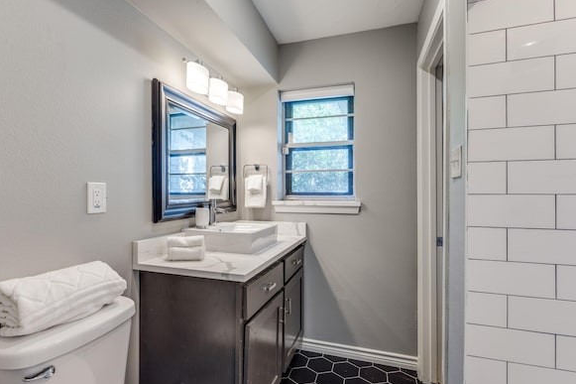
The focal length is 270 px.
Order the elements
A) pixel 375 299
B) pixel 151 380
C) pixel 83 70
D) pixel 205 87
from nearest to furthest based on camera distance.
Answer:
1. pixel 83 70
2. pixel 151 380
3. pixel 205 87
4. pixel 375 299

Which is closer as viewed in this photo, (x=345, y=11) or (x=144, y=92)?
(x=144, y=92)

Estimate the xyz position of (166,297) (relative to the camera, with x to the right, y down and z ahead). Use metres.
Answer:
(-0.55, 0.47, 1.19)

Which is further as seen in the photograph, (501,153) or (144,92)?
(144,92)

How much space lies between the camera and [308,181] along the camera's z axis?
85.7 inches

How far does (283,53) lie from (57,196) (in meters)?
1.80

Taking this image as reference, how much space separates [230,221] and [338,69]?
1.38 m

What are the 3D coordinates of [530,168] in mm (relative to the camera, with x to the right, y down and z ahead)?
(723, -71, 814)

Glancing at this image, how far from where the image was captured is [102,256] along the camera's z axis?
1.07 m

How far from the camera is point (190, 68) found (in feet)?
4.64

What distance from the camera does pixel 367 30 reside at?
1.92m

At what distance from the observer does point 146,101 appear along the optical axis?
4.21 feet

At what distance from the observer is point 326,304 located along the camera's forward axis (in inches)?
77.3

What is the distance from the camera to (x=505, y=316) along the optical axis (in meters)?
0.83

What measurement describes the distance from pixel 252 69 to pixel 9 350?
1.79m

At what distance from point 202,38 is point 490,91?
1.37 m

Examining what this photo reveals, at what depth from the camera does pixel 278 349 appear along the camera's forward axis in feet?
4.82

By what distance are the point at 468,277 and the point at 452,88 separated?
2.15 ft

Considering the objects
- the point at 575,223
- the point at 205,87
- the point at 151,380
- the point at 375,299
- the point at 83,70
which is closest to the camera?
the point at 575,223

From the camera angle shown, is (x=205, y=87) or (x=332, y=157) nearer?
(x=205, y=87)

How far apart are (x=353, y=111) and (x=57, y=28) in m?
1.72

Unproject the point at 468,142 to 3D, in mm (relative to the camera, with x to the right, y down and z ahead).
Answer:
(575, -158, 870)

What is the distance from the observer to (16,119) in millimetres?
813
